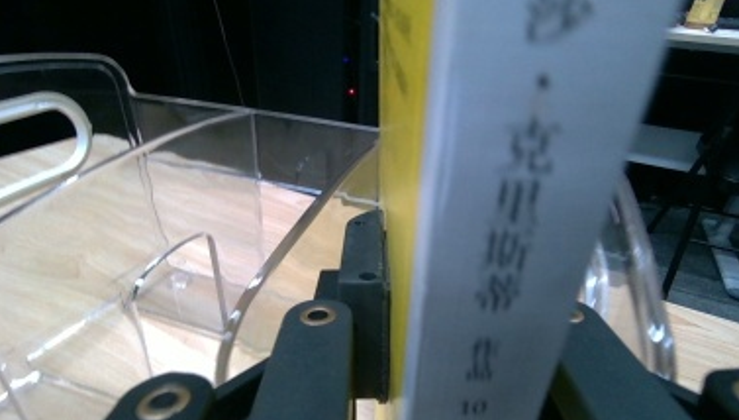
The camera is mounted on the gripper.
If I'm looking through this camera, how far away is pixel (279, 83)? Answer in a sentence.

That's 58.3 inches.

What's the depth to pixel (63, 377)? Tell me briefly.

Close to 8.7 inches.

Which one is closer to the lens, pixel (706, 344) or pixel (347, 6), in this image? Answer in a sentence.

Pixel (706, 344) is in front.

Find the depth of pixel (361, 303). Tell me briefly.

About 3.0 inches.

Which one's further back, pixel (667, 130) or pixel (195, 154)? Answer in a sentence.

Pixel (667, 130) sits farther back.

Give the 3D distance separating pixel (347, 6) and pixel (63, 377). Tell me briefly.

Looks like 53.7 inches.

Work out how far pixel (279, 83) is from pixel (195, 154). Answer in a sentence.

That's roughly 54.2 inches.

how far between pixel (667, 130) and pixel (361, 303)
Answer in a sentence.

It's about 70.1 inches.

